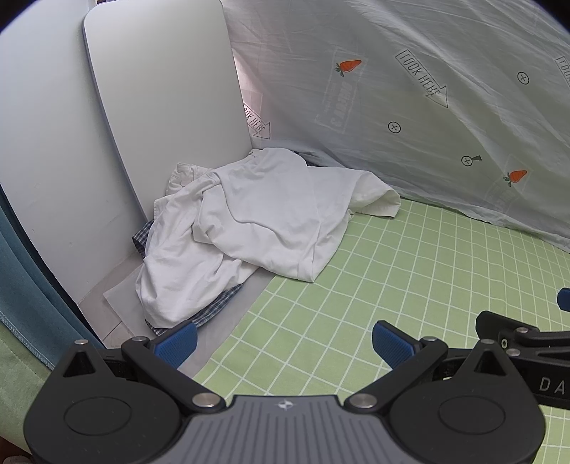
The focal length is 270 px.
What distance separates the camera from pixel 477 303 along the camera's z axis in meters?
0.355

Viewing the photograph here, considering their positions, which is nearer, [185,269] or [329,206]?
[185,269]

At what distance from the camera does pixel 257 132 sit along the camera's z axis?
0.691m

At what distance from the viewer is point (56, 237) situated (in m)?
0.360

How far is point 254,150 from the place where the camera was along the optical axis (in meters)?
0.717

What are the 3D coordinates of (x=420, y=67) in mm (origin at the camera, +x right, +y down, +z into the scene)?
(280, -398, 392)

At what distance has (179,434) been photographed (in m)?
0.046

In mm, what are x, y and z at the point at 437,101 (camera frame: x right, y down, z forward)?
(322, -334, 422)

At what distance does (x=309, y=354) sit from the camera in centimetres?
33.5

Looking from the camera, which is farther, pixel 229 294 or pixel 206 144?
pixel 206 144

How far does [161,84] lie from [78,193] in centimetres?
27.7

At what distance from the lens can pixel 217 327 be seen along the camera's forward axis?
37.9 cm

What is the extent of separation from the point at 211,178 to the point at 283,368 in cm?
37.7

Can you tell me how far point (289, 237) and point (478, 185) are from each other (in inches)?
18.70

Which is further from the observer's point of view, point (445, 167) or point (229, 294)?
point (445, 167)

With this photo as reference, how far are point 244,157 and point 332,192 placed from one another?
0.317 m

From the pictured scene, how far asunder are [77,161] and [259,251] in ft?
1.280

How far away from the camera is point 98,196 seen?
16.64 inches

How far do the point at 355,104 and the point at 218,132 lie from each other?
34.5cm

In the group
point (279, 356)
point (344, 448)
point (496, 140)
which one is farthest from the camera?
point (496, 140)

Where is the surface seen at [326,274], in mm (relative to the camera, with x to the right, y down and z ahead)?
(68, 23, 438)

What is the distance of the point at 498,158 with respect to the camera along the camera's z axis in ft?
1.401

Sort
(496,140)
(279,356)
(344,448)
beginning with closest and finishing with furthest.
(344,448) → (279,356) → (496,140)
